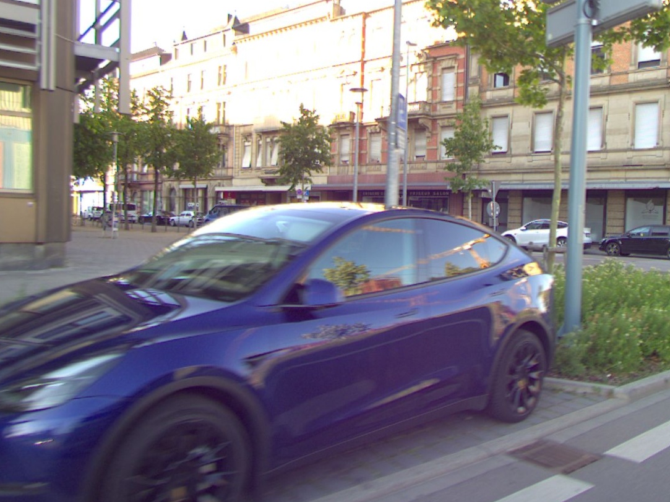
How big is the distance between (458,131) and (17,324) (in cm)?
2070

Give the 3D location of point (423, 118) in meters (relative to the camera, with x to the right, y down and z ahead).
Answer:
(5.70, -8.20, 39.01)

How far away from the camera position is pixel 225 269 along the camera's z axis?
484 centimetres

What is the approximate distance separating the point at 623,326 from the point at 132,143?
121 feet

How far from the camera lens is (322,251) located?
11.5ft

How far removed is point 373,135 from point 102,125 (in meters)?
17.8

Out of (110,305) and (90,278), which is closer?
(110,305)

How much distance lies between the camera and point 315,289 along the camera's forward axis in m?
3.24

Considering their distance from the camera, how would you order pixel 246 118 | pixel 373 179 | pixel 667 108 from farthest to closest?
pixel 246 118 > pixel 373 179 > pixel 667 108

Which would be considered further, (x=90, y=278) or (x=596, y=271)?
(x=596, y=271)

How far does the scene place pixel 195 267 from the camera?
172 inches

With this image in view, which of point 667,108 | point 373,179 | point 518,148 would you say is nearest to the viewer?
point 667,108

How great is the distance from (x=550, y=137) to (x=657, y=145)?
5.93m

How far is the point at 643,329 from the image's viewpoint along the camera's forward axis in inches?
258

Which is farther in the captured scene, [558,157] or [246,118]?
[246,118]

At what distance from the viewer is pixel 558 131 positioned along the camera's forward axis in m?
33.6

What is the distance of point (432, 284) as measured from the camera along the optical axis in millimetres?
4098

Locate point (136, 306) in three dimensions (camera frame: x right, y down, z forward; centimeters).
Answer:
(-102, 27, 326)

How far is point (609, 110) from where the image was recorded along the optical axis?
31591mm

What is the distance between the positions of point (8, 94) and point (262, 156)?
3863 cm

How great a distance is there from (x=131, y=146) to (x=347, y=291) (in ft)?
132

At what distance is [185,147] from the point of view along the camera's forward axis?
33696 mm

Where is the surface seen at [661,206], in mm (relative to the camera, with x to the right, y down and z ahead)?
(16277, -2115, 29735)
